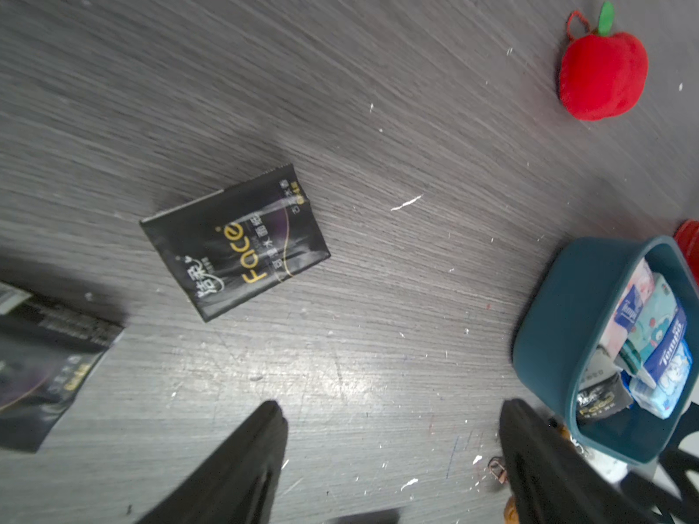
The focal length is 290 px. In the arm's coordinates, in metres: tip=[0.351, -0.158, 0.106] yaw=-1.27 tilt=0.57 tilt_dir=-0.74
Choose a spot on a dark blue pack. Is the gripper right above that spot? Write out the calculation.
Dark blue pack: pixel (668, 344)
Spot straight below the gripper: (313, 318)
Gap right in the picture ~ 0.311 m
Gap up in the picture ~ -0.063 m
Picture right, in the arm's axes = (cos(yaw), sin(yaw)) = (cos(-1.27), sin(-1.27)) = (0.296, -0.955)
Picture up, in the arm's axes = (-sin(yaw), cos(yaw)) = (0.955, 0.296)
Move = gap right * picture right + gap up * picture up = 0.311 * (0.296, -0.955) + (-0.063) * (0.955, 0.296) = (0.032, -0.316) m
Target = tip + move = (0.351, -0.158) + (0.032, -0.316) = (0.383, -0.474) m
Length of the move = sqrt(0.032**2 + (-0.316)**2) = 0.318 m
Lined up (within 0.02 m)? 0.318 >= 0.02, so no
